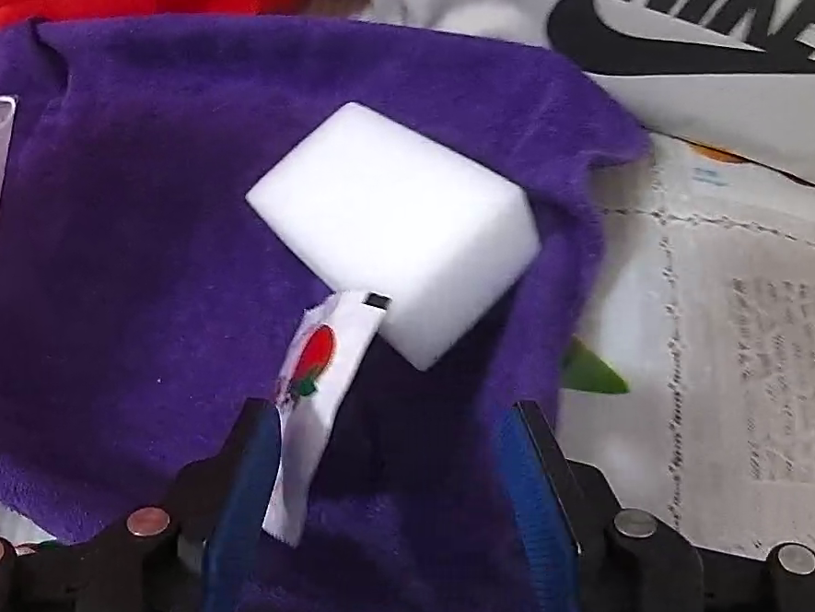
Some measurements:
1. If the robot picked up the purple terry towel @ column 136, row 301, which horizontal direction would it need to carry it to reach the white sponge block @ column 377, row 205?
right
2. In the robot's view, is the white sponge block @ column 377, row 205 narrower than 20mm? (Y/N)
N
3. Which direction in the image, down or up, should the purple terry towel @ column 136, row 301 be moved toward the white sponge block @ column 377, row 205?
up
